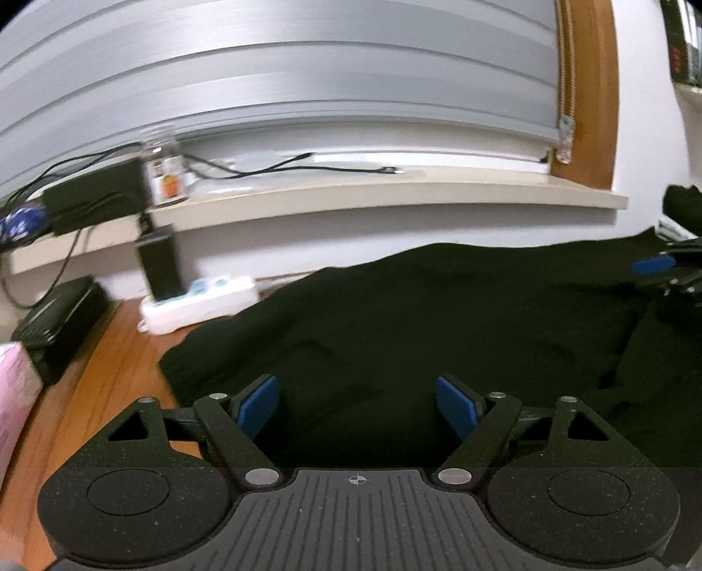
Input: How far does the camera sit from the white power strip?
Output: About 297 millimetres
Input: Which lies at a shorter distance from the camera: point <180, 320> or point <324, 131>?
Output: Point <180, 320>
Input: beige sill visible? Yes or no?
Output: Yes
